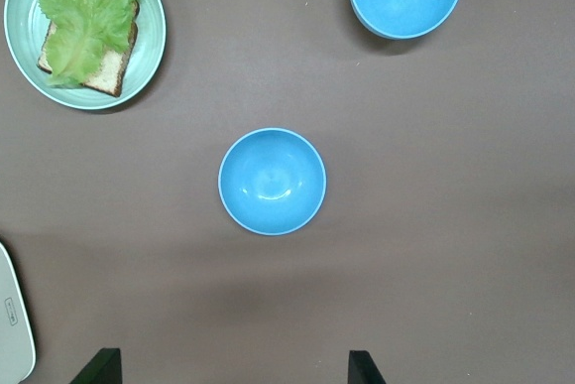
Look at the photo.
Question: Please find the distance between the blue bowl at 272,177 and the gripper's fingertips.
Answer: About 377 mm

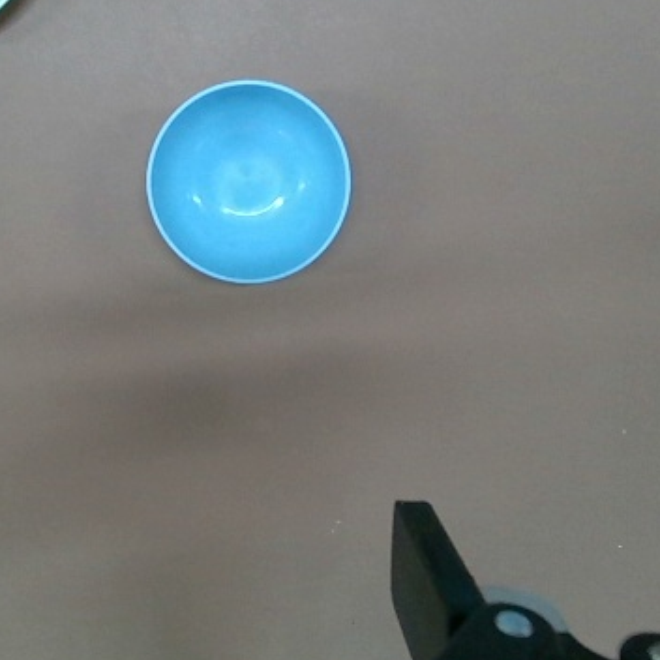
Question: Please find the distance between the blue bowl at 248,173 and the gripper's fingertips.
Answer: About 377 mm

